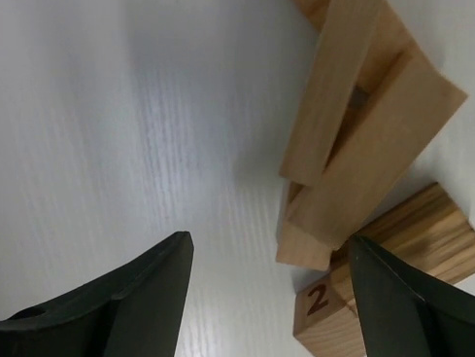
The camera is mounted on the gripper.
Where's the block near [415, 100] relative to the claw, left or right? right
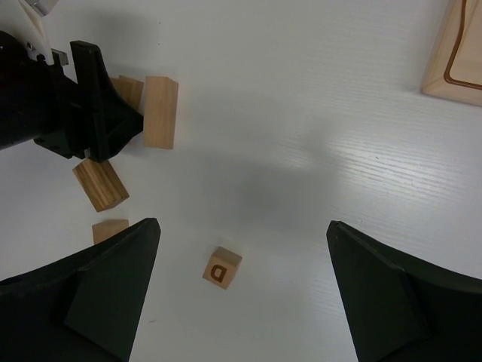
Where's the grain-faced block near [223, 264] relative to the claw, left or right? left
